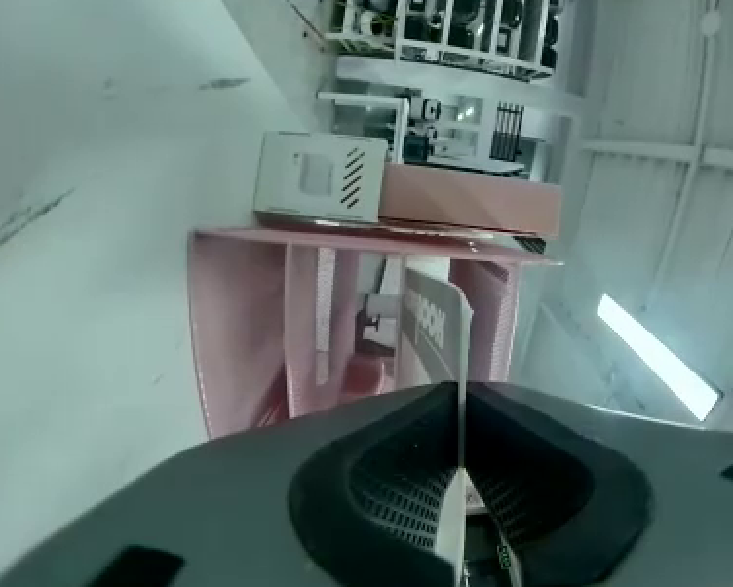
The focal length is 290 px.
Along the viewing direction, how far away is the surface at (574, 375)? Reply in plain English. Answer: The surface at (574, 375) sits about 2.77 m away.
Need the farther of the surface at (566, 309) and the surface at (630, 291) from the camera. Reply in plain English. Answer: The farther one is the surface at (566, 309).
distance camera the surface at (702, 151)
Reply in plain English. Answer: Estimated at 0.89 m.
